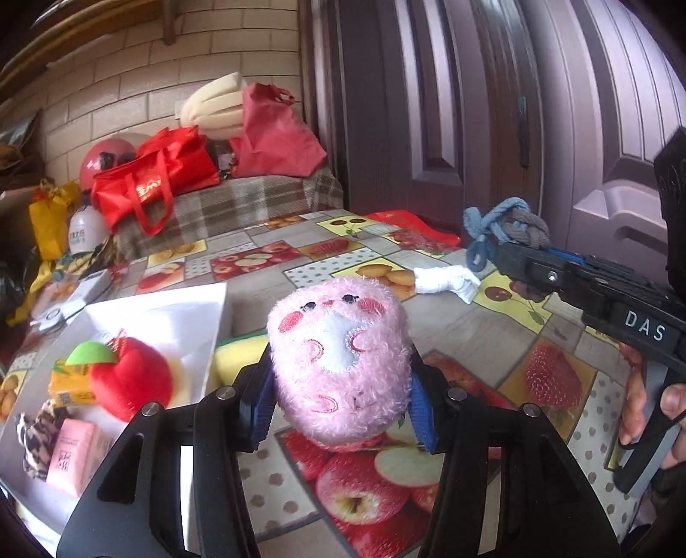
[request] So how far away from us is point column 120, row 348 in this picture? Answer in centimeters. No need to be exact. Digits only.
[reply] 13
[request] please estimate depth for the pink plush toy at column 341, row 361
Answer in centimeters. No need to be exact. Digits only.
[reply] 9
[request] Which is further into the scene, point column 474, row 106 or the yellow sponge at column 240, row 356?
[reply] point column 474, row 106
[request] How far away does point column 383, row 192 sit from the point where this was shot? Answer in centimeters. No need to be exact. Digits only.
[reply] 92
